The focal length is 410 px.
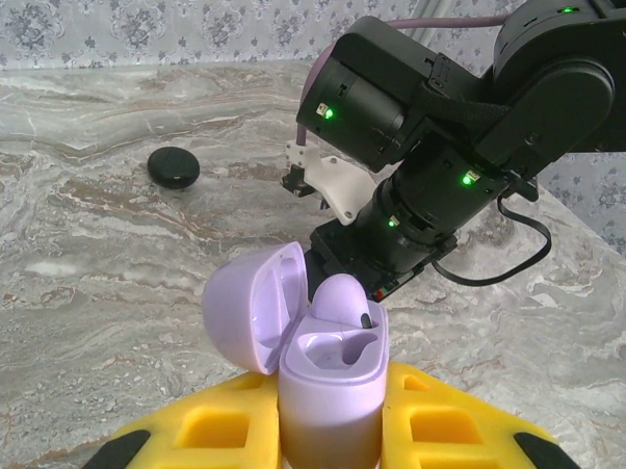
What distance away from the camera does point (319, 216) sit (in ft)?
1.47

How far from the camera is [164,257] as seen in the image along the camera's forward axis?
35.3cm

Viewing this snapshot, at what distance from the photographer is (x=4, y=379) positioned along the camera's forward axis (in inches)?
10.24

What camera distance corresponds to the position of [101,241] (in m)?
0.34

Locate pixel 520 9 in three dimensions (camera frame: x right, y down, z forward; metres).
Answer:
(0.107, -0.115, 0.205)

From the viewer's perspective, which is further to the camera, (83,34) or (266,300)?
(83,34)

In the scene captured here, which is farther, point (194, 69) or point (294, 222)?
point (194, 69)

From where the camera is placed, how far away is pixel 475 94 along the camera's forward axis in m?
0.22

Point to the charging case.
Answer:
[334,367]

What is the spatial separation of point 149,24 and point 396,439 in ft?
1.92

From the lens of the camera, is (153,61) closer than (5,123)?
No

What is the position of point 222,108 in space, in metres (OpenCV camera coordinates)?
(-0.114, -0.158, 0.517)

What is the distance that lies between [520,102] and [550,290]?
0.40 metres

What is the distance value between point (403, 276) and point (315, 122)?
0.432 feet

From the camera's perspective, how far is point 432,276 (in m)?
0.44

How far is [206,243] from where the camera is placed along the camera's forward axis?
0.38 meters

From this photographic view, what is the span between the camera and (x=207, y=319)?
76 millimetres
